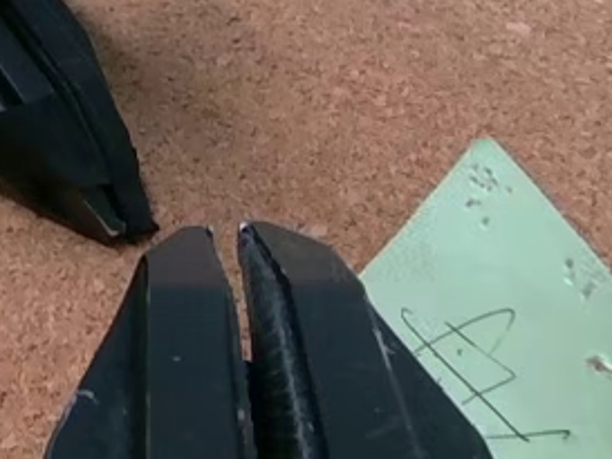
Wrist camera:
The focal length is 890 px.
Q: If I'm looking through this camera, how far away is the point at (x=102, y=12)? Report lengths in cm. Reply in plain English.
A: Seen from the camera, the point at (x=102, y=12) lies at a depth of 23.0 cm.
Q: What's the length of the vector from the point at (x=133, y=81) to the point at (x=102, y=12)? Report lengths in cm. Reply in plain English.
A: Taking depth into account, the point at (x=133, y=81) and the point at (x=102, y=12) are 3.4 cm apart.
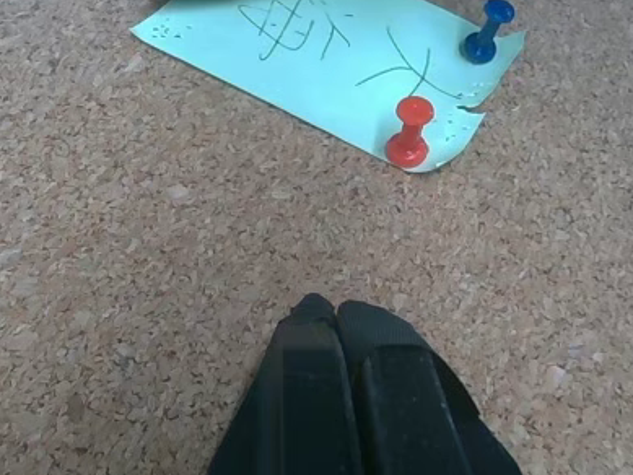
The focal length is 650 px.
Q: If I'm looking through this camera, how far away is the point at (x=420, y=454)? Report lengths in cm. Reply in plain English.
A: Seen from the camera, the point at (x=420, y=454) lies at a depth of 6.3 cm.
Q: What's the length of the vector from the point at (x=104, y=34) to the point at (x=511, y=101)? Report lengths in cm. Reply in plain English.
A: Taking depth into account, the point at (x=104, y=34) and the point at (x=511, y=101) are 8.9 cm apart.
